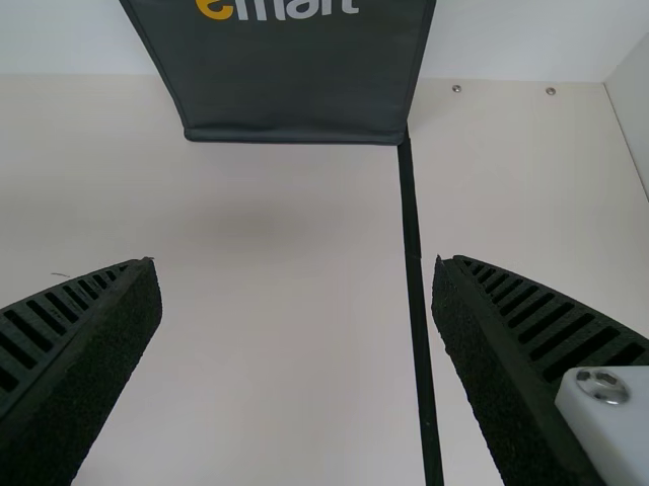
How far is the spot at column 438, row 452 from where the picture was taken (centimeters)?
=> 38.0
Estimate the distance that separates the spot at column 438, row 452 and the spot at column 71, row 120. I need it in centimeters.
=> 60.9
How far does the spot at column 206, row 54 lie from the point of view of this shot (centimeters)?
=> 41.2
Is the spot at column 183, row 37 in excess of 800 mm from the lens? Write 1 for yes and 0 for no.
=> 0
